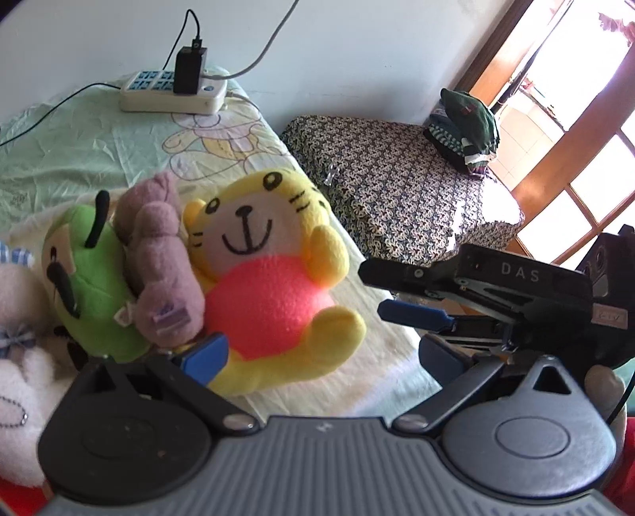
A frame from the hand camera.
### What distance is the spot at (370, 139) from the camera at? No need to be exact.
~75 cm

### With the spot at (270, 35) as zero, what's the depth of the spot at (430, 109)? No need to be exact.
~53 cm

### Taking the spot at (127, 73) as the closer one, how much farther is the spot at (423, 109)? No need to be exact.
~62 cm

